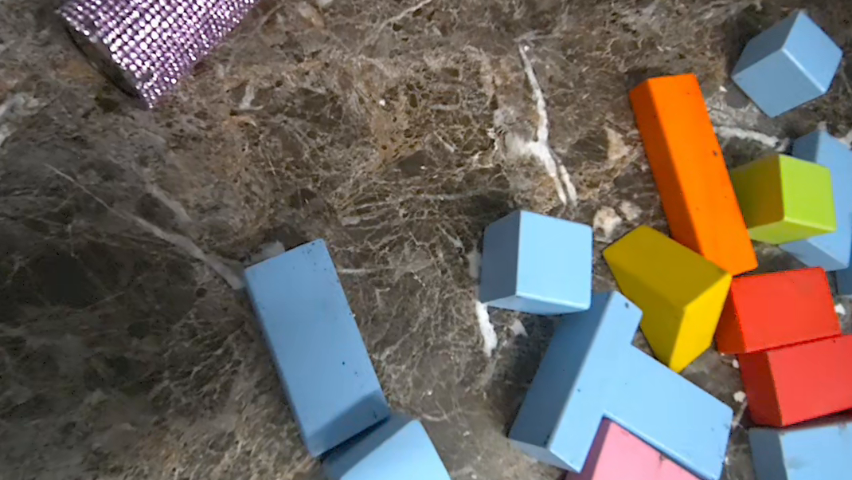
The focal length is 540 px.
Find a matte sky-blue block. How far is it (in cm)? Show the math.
Location: (335, 395)
Edges: (275, 364), (359, 332)
Size in pixels = √((359 - 275)² + (364 - 332)²) = 90 px
Physical size ≈ 2.8 cm
Distance = focal length × physical size / size in pixels = 540 × 2.8 / 90 = 16.8 cm
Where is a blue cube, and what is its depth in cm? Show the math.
Location: (787, 66)
Edges: (758, 36), (818, 96)
Size in pixels = √((818 - 758)² + (96 - 36)²) = 85 px
Physical size ≈ 3.9 cm
Distance = focal length × physical size / size in pixels = 540 × 3.9 / 85 = 24.8 cm
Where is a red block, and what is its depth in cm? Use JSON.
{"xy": [813, 378], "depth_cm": 23.1}
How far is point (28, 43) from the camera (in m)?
0.182
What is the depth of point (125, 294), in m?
0.174
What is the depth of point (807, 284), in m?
0.242
